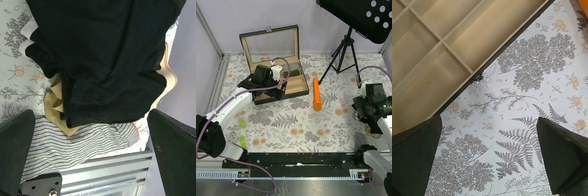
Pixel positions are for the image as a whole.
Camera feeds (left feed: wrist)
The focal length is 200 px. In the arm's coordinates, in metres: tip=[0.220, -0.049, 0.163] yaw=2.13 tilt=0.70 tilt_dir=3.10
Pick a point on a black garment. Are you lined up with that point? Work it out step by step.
Black garment: at (102, 44)
Going straight down, the gripper lands at: (47, 72)
Error right in the picture ≈ 0.065 m
Error up in the picture ≈ 0.037 m
Picture right, in the arm's axes = (cos(yaw), sin(yaw)) = (cos(2.13), sin(2.13)) = (-0.531, 0.848)
Picture up, in the arm's axes = (-sin(yaw), cos(yaw)) = (-0.848, -0.531)
Move = error right × picture right + error up × picture up = 0.065 × (-0.531, 0.848) + 0.037 × (-0.848, -0.531) = (-0.066, 0.035) m
Goal = tip + move = (0.220, -0.049) + (-0.066, 0.035) = (0.154, -0.014) m
Distance to move = √((-0.066)² + 0.035²) = 0.075 m
Lined up (within 0.02 m)? 0.075 ≥ 0.02, so no
